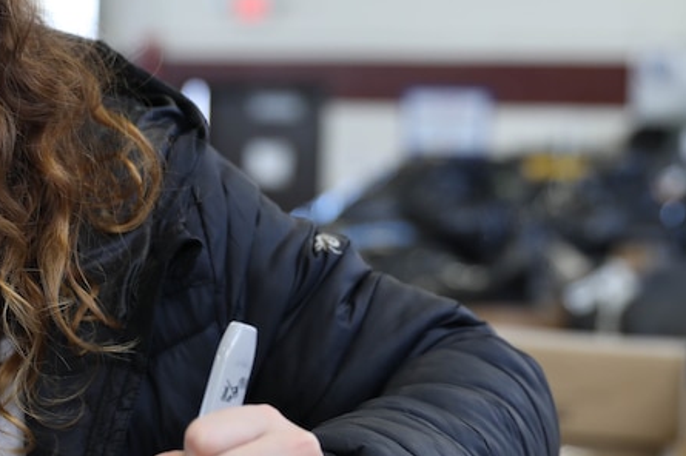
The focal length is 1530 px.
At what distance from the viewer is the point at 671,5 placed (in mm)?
6556

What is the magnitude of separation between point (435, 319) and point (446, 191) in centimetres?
392

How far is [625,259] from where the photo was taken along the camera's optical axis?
448cm

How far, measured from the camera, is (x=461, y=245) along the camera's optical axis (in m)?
4.78

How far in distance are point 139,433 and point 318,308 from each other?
163 millimetres

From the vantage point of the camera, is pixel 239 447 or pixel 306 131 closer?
pixel 239 447

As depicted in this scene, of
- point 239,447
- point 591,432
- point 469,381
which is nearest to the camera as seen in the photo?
point 239,447

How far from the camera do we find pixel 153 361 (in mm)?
1133

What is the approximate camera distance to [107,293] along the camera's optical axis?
1.11 m

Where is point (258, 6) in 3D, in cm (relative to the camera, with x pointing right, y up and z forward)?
(-40, 105, 719)

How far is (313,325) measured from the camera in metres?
1.15

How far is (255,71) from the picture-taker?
7.19 meters

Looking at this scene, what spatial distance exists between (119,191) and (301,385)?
200 mm

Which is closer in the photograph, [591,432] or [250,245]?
[250,245]

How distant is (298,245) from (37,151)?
0.22 metres

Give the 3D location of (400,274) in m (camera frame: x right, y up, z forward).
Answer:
(0.15, -0.12, 3.97)

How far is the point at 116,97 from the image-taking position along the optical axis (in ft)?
4.04

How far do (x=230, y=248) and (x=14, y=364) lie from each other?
0.63ft

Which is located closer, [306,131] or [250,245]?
[250,245]

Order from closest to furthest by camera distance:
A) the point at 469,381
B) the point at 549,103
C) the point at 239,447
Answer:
the point at 239,447, the point at 469,381, the point at 549,103

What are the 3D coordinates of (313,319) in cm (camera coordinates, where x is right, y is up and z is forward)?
(-2, -7, 115)

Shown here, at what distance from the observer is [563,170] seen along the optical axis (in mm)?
5534

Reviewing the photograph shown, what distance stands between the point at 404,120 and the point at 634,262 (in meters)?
2.61
